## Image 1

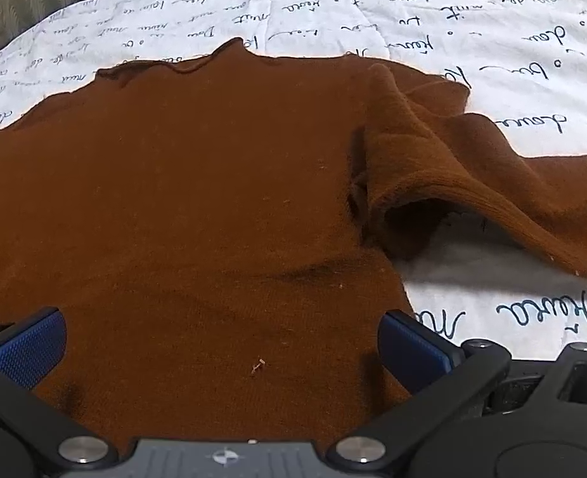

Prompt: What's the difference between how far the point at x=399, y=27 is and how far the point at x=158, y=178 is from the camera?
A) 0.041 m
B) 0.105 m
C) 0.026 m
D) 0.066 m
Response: B) 0.105 m

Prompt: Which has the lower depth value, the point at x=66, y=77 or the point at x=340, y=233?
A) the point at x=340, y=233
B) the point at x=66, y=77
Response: A) the point at x=340, y=233

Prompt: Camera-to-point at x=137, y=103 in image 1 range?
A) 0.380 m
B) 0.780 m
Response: A) 0.380 m

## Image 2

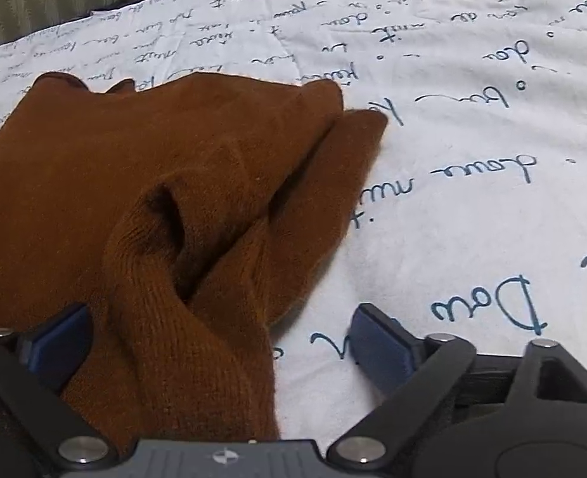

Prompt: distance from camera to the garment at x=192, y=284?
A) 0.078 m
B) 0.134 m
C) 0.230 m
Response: B) 0.134 m

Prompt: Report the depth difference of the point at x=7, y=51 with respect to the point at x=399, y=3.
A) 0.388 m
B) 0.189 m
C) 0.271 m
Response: B) 0.189 m

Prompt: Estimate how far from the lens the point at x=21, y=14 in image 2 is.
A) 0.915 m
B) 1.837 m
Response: A) 0.915 m

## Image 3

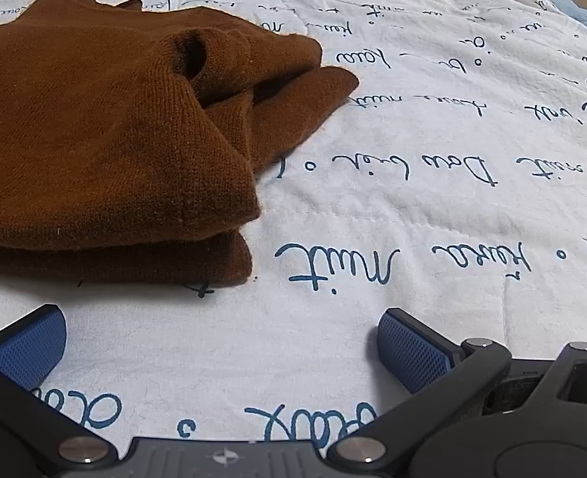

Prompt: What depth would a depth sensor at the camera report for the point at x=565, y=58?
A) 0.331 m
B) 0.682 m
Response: A) 0.331 m

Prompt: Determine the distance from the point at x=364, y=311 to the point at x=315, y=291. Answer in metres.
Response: 0.018 m

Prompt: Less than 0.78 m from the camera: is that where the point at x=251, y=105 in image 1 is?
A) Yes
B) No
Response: A) Yes

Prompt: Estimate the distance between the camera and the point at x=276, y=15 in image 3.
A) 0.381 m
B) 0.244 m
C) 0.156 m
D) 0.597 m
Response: A) 0.381 m

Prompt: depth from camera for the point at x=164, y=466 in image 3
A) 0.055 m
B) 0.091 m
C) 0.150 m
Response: A) 0.055 m

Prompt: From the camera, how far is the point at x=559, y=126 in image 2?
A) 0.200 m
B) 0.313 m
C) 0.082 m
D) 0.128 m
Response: A) 0.200 m

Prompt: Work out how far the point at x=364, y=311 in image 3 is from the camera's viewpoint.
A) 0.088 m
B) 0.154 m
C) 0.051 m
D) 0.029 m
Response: B) 0.154 m

